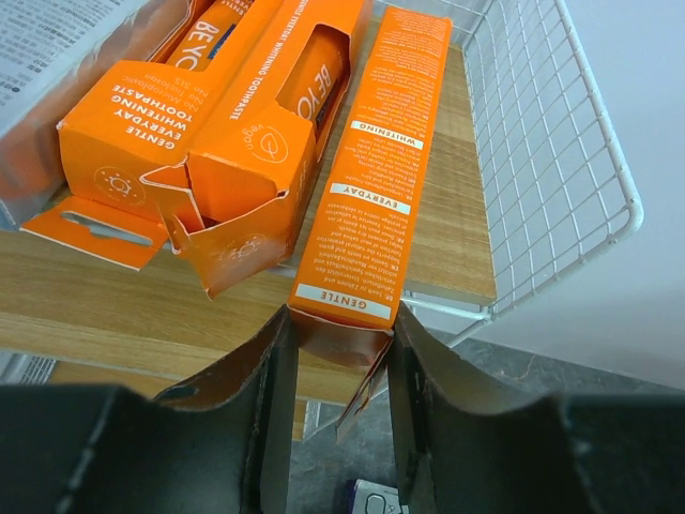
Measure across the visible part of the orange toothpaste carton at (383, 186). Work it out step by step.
Actual size ≈ 3.1 cm
Opposite edges: (331, 172), (419, 197)
Apparent size = √((419 − 331)² + (197 − 172)²) = 91 px
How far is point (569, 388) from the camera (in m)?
0.67
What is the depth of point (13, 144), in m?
0.11
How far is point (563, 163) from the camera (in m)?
0.16
